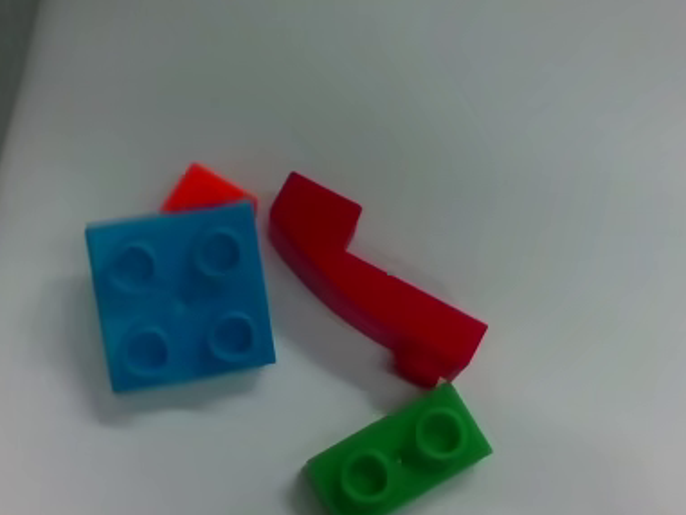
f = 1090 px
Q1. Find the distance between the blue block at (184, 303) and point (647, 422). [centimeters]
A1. 9.1 centimeters.

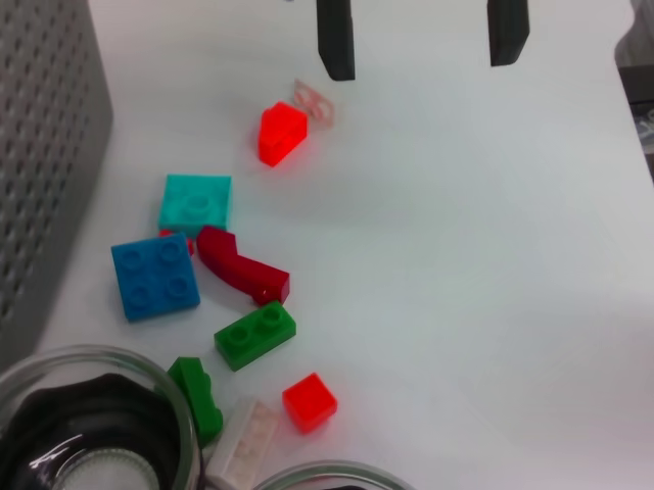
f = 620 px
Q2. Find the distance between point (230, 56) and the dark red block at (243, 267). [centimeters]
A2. 16.9 centimeters.

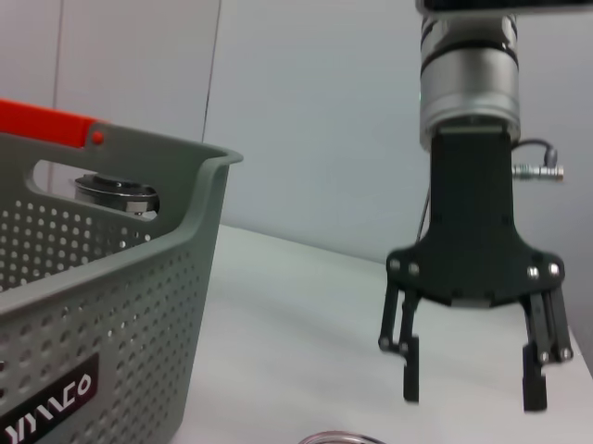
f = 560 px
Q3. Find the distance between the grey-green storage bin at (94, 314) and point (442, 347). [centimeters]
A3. 44.9 centimeters.

